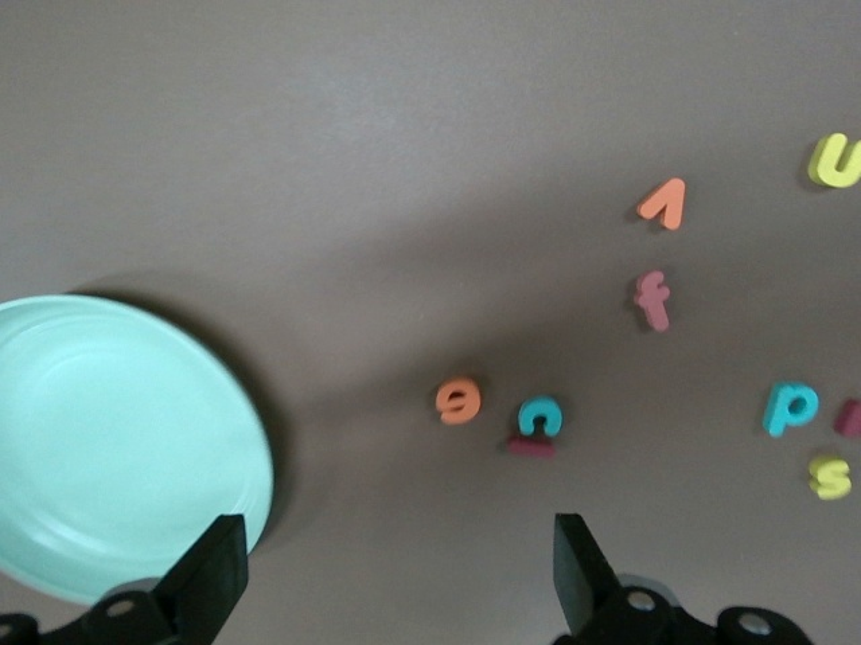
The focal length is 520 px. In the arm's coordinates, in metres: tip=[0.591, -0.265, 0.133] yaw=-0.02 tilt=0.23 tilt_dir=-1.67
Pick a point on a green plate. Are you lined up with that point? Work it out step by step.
Green plate: at (121, 444)
Where the gripper would land: (420, 360)
Error right in the picture: about -0.180 m
Error up in the picture: about -0.050 m
Picture right, in the arm's axes = (cos(yaw), sin(yaw)) = (cos(-0.02), sin(-0.02)) = (1.000, -0.020)
Picture up, in the arm's axes = (-sin(yaw), cos(yaw)) = (0.020, 1.000)
Move = error right * picture right + error up * picture up = -0.180 * (1.000, -0.020) + (-0.050) * (0.020, 1.000) = (-0.181, -0.046) m
Goal = tip + move = (0.591, -0.265) + (-0.181, -0.046) = (0.410, -0.311) m
Length of the move = sqrt((-0.181)^2 + (-0.046)^2) = 0.187 m
Lined up (within 0.02 m)? 0.187 >= 0.02, so no
